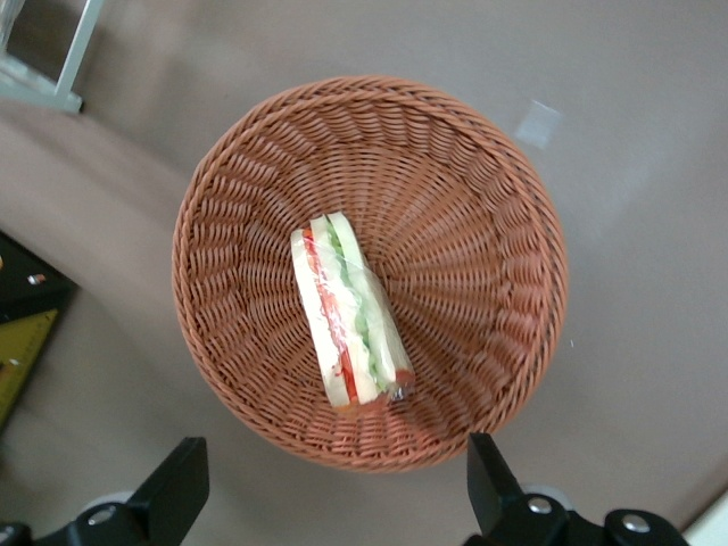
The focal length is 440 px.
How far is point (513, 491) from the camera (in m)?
0.110
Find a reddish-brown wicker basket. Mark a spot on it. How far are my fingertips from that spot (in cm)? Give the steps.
Where the fingertips would meet: at (334, 420), depth ≈ 16.3 cm
Reddish-brown wicker basket: at (448, 209), depth ≈ 34.5 cm
Forward = object depth − fingertip depth = 34.5 − 16.3 = 18.2 cm
Right of the fingertips ≈ 7.6 cm
Down from the fingertips ≈ -10.7 cm
Distance = √(forward² + right² + down²) = √(18.2² + 7.6² + (-10.7)²) = 22.4 cm
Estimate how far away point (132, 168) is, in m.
0.393
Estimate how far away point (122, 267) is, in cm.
41.2
